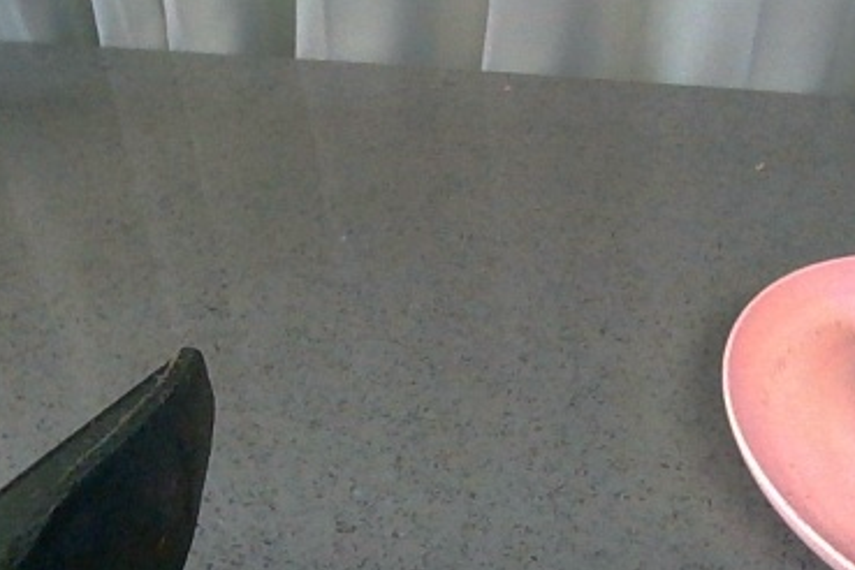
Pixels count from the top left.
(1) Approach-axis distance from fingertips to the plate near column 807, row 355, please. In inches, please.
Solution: 10.7in
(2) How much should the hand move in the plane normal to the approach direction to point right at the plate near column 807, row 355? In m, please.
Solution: Right: 0.146m, down: 0.224m
